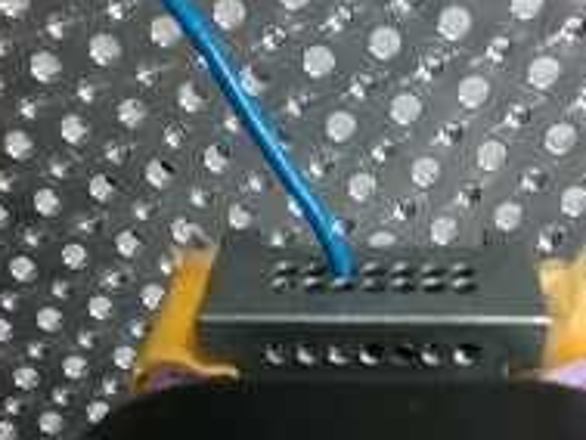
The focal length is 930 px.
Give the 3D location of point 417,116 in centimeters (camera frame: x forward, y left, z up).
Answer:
(29.1, -3.9, 3.3)

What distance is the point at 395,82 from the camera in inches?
11.29

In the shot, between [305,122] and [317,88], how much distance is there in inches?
0.48

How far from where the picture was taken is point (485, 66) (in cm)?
28.1

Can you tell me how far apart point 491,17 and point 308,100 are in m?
0.06

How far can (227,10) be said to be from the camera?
277mm

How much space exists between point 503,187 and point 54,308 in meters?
0.16

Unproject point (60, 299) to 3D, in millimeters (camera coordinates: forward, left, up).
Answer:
(325, 78, -27)

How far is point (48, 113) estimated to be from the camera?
11.70 inches

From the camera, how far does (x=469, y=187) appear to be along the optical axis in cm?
30.1

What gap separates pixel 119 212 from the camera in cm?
30.9

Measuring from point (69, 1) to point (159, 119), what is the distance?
4.2 centimetres

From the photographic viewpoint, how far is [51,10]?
0.28 meters

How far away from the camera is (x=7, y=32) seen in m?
0.29

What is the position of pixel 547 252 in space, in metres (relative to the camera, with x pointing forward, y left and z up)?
(0.303, -0.084, -0.011)

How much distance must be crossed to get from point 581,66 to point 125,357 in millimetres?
182

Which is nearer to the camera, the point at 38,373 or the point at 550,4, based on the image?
the point at 550,4

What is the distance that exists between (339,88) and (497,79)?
4.8 centimetres

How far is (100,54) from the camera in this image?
289mm
